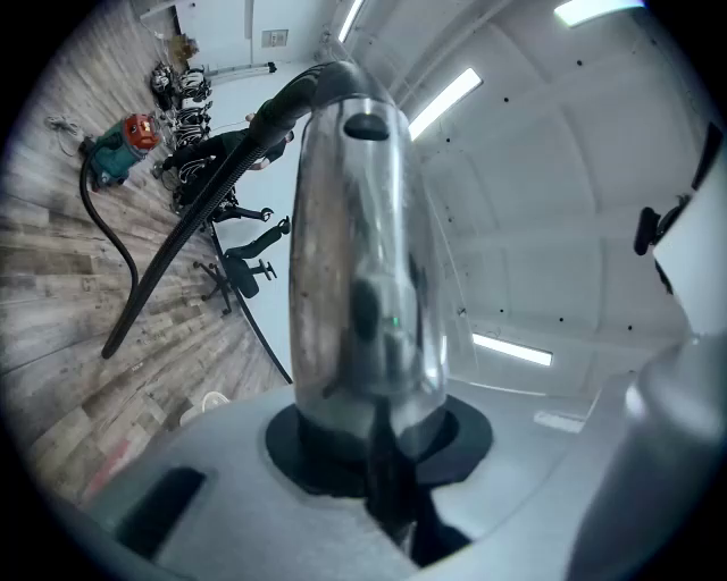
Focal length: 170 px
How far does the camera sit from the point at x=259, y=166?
roughly 1.443 metres
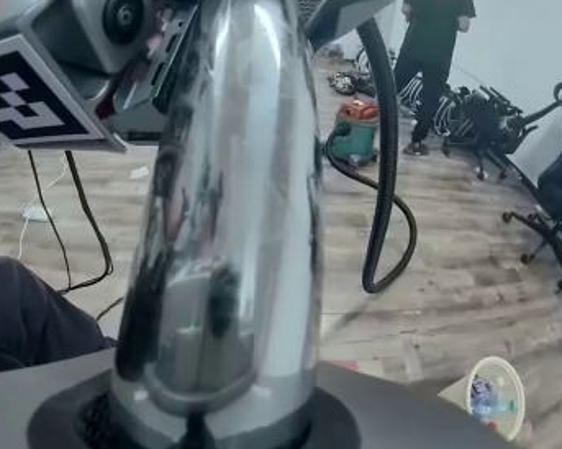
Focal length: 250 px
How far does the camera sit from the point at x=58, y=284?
roughly 0.829 metres
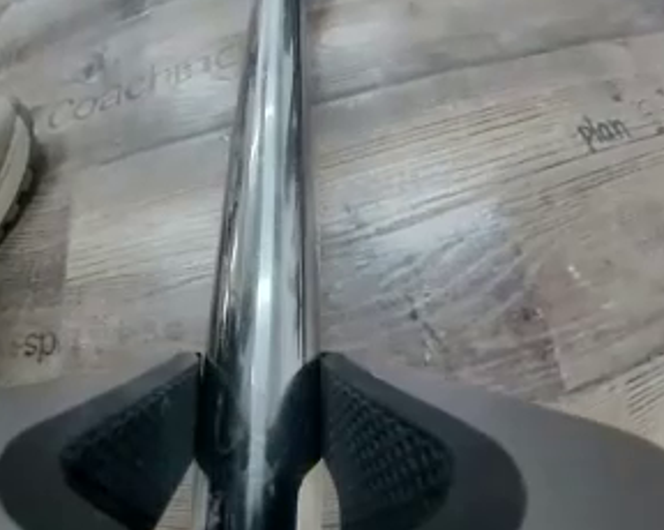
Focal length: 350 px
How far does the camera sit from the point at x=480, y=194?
roughly 0.175 metres
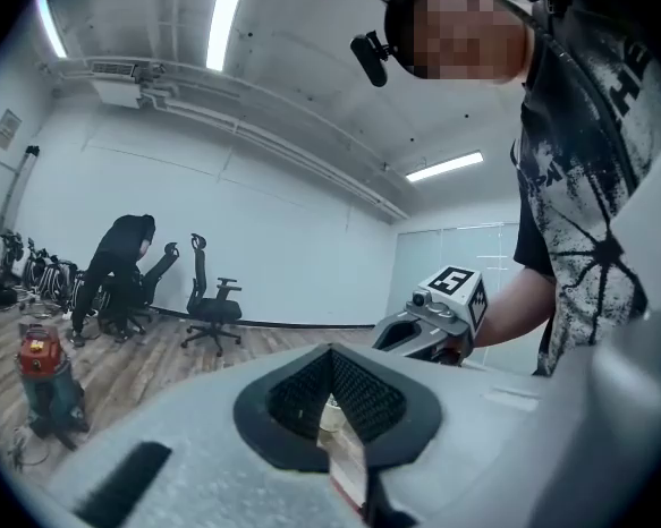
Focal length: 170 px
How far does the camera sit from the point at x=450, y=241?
roughly 3.030 metres
